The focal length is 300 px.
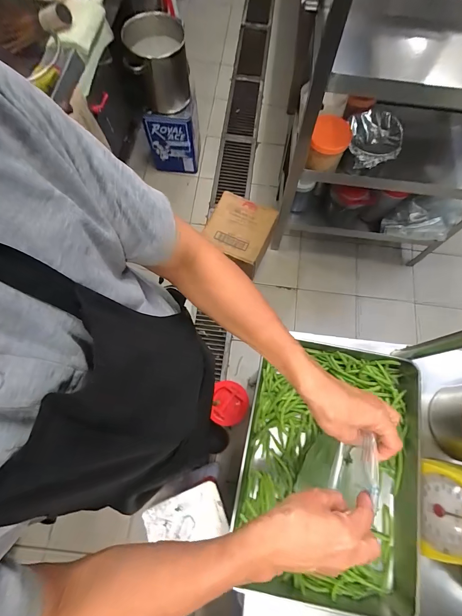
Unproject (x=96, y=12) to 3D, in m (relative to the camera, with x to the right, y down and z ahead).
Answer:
(-0.397, -0.880, 0.937)

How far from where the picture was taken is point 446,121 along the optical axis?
3.728 ft

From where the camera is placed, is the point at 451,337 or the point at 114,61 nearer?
the point at 451,337

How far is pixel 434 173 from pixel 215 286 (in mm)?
1226

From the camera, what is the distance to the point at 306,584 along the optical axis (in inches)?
18.14

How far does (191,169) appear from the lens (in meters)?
1.70

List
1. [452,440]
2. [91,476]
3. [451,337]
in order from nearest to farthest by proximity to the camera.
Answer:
[91,476], [451,337], [452,440]

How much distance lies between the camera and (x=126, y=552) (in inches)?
14.13

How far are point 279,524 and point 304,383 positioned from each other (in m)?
0.16

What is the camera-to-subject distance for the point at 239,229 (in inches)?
50.56

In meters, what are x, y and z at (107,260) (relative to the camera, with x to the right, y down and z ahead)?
(-0.120, -0.046, 0.305)

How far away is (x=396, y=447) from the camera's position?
1.211 feet

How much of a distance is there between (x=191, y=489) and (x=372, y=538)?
763 mm

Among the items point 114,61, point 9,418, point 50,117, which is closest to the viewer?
point 9,418

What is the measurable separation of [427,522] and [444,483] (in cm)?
6.8

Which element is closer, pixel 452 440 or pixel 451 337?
pixel 451 337

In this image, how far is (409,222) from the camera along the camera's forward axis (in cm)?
128.2

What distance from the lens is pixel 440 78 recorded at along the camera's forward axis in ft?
3.25

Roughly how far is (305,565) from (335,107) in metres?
1.22

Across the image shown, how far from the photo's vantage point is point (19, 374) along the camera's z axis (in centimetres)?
21.1

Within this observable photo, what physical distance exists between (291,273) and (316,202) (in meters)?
0.38

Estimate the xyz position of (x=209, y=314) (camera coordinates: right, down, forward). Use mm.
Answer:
(-28, 10, 422)

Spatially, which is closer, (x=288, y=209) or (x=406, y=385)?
(x=406, y=385)
